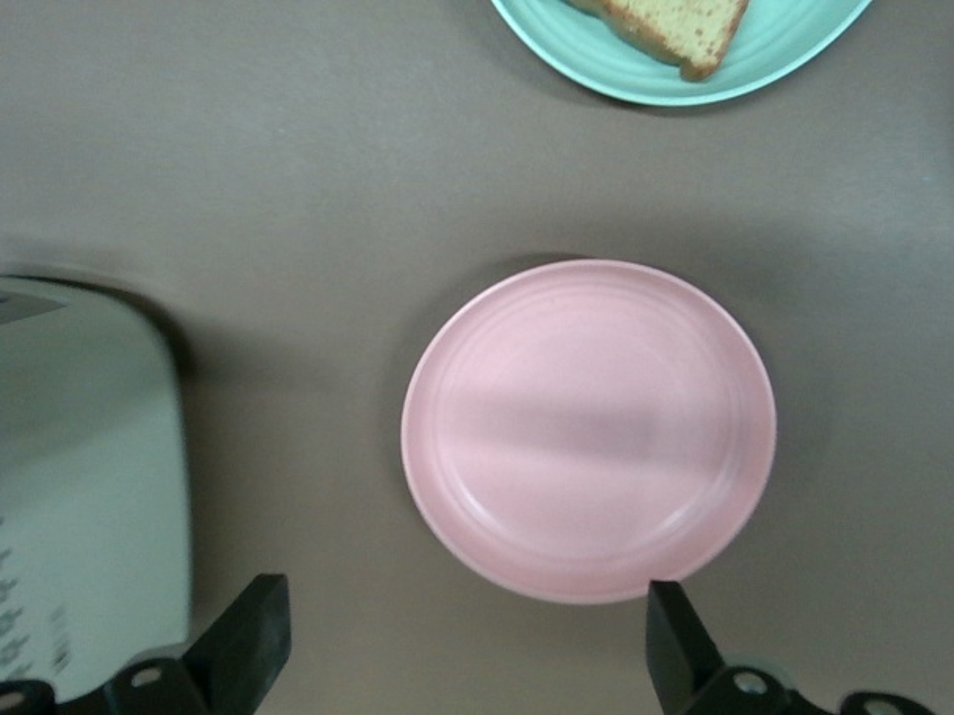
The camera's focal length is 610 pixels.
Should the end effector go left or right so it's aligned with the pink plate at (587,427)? right
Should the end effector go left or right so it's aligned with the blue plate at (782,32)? right
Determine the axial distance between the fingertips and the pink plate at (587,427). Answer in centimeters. That'd be 18.8 centimeters.
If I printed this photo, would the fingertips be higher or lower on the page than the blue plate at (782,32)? In the photo, the fingertips appear lower than the blue plate at (782,32).
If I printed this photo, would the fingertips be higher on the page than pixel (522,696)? Yes.
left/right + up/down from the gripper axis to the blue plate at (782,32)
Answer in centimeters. It's 13.6 centimeters to the right and 21.3 centimeters up in the gripper's frame.
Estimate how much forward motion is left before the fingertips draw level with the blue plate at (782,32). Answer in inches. 5.2 inches ahead.
